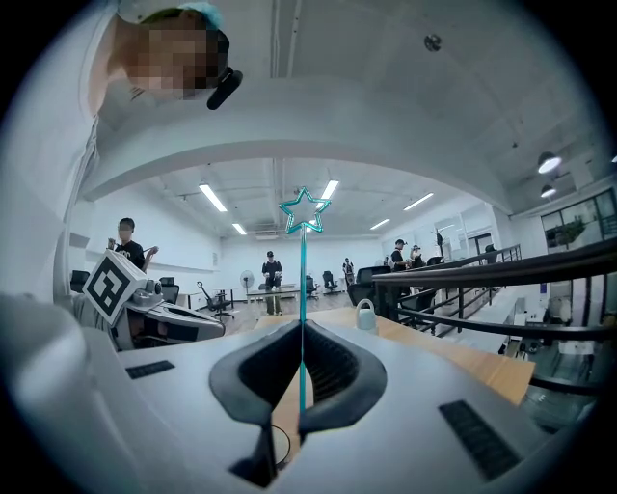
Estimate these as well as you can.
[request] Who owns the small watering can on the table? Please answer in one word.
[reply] Indeterminable
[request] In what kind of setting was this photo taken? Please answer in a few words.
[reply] A large indoor workspace
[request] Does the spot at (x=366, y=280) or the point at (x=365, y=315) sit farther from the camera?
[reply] spot at (x=366, y=280)
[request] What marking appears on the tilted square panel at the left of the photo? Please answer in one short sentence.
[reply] It bears a blocky black-and-white pattern resembling a fiducial marker.
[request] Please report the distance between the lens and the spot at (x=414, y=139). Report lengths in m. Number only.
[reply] 1.33
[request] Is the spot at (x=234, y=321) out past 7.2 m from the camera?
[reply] no
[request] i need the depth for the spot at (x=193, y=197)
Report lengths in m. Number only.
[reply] 3.22
